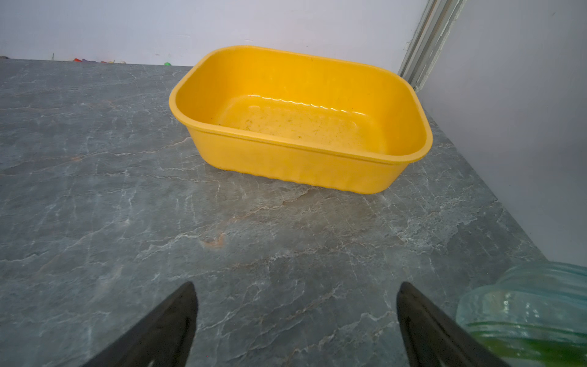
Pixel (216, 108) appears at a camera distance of 0.26 meters.
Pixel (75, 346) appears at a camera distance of 0.13 meters.
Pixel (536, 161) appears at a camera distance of 0.25 meters.
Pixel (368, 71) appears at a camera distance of 0.26 meters.
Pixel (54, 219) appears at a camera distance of 0.17 meters.
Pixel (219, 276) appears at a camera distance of 0.16 meters.
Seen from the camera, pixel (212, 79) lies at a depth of 0.25 meters.
